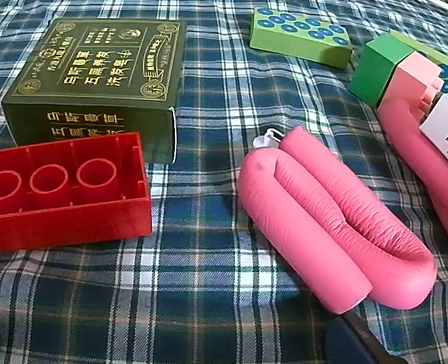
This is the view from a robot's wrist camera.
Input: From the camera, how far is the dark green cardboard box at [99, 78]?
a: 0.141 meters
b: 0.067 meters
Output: a
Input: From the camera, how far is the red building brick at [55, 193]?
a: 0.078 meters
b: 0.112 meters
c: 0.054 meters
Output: b
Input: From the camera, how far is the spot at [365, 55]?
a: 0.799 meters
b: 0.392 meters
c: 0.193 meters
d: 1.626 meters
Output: c
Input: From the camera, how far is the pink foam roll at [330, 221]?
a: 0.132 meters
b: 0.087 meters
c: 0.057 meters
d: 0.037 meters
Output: a
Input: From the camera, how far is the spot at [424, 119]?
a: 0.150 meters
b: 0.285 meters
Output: a
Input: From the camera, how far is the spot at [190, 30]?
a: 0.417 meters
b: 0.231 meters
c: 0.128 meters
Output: b
